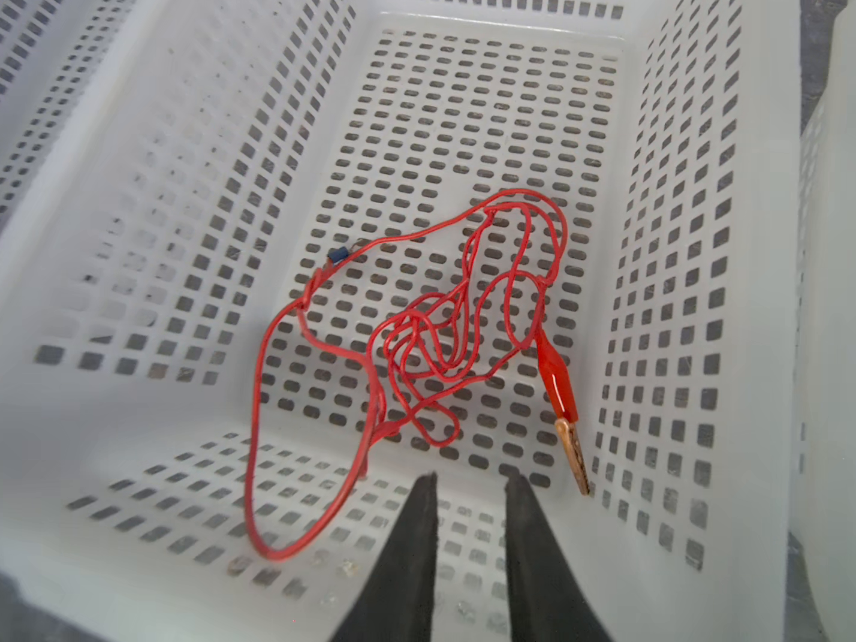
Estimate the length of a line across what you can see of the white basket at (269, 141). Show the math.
True span ≈ 25.8 cm
Opposite edges: (9, 279), (777, 282)
Span in pixels = √((777 − 9)² + (282 − 279)²) = 768 px
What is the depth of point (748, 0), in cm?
15.8
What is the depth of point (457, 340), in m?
0.219
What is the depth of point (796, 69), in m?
0.137
